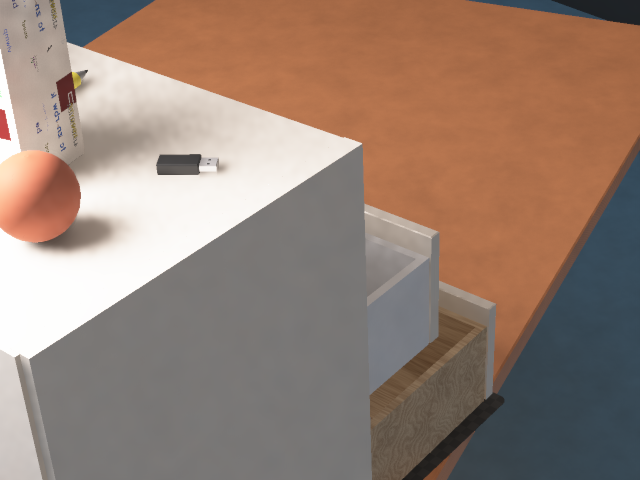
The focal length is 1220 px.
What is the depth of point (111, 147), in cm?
86.6
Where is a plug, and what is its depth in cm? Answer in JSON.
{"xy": [185, 164], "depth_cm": 82.3}
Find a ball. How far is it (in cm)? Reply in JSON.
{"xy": [37, 196], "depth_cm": 73.0}
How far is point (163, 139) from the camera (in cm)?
87.3
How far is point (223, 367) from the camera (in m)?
0.810
